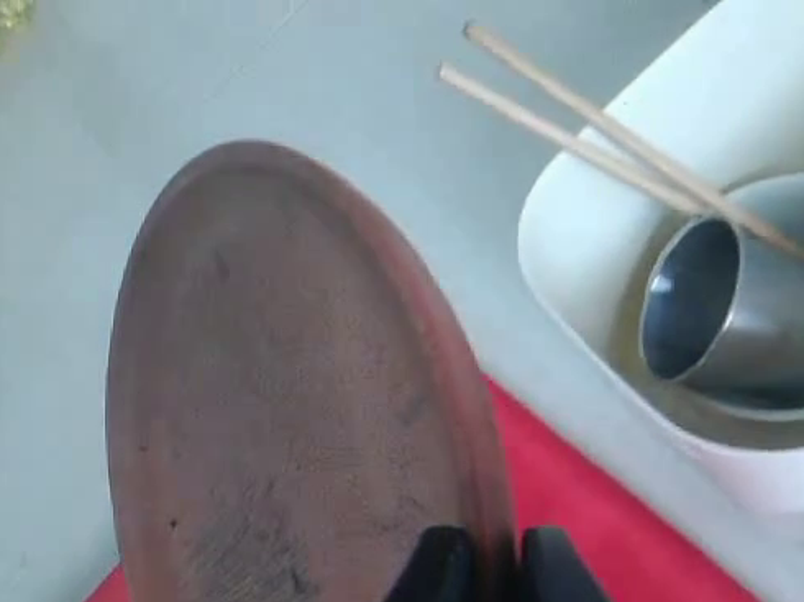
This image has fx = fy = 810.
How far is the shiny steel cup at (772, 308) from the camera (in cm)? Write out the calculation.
True span ≈ 6.4 cm
Endpoints: (731, 392), (797, 260)
Apparent span = √((797 - 731)² + (392 - 260)²) = 148 px
Depth = focal length × true span / apparent span = 810 × 6.4 / 148 = 35.0 cm
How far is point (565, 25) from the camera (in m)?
0.602
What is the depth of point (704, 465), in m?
0.298
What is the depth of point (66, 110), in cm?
87.7
